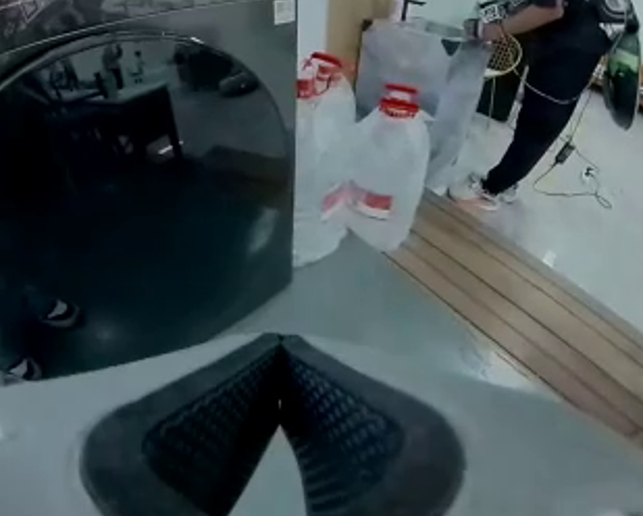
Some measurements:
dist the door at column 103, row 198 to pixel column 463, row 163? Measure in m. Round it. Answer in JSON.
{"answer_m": 2.04}
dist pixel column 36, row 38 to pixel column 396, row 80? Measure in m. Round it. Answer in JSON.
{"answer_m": 1.48}
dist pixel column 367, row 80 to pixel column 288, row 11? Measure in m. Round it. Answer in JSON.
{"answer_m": 1.30}
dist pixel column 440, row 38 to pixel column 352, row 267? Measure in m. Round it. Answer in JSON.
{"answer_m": 1.01}
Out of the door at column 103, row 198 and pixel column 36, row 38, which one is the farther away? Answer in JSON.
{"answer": "door at column 103, row 198"}
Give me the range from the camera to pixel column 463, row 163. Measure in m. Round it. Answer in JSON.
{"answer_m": 1.90}
